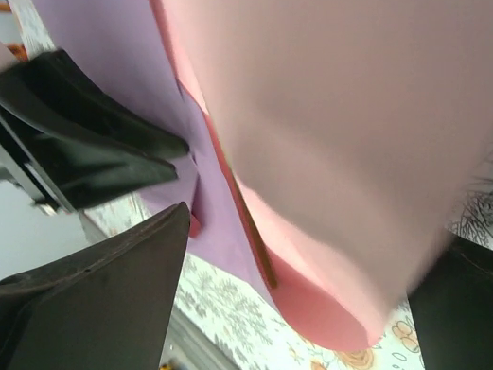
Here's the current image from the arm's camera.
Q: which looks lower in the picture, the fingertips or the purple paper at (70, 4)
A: The fingertips.
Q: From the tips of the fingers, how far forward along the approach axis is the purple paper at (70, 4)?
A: 200 mm.
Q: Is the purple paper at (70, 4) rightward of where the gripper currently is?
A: No.
